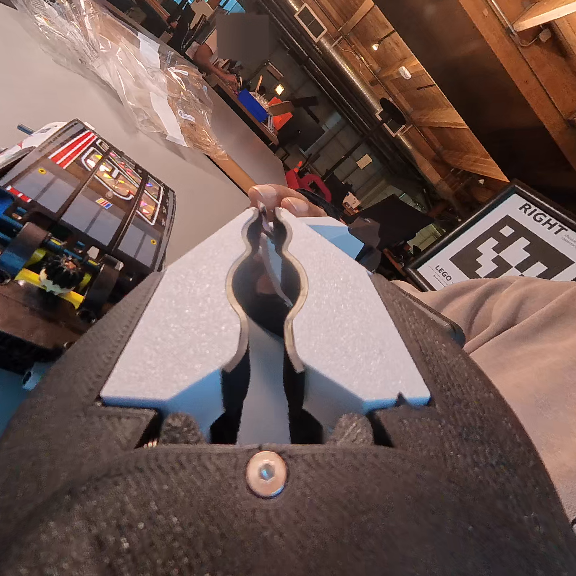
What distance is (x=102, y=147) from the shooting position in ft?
0.585

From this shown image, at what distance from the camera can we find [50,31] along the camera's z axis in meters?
0.387

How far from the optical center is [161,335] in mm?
78

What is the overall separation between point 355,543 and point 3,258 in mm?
136

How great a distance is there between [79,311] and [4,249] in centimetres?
3.4

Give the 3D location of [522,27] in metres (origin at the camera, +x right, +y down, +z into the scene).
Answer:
(2.258, -2.538, 3.086)

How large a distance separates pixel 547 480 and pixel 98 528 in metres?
0.067

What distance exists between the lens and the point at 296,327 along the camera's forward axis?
0.082 meters

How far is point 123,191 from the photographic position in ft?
0.553

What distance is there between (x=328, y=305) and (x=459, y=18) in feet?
15.072

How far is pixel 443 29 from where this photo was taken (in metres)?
3.437

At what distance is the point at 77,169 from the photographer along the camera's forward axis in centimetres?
14.9

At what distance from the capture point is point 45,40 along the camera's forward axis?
0.392 m

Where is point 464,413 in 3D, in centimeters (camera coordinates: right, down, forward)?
(3.2, 2.2, 6.8)

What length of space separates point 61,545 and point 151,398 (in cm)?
2.3

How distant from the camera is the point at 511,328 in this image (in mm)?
342

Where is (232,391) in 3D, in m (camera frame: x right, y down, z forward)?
(-0.013, 0.022, 0.079)

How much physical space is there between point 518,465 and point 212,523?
4.9 centimetres
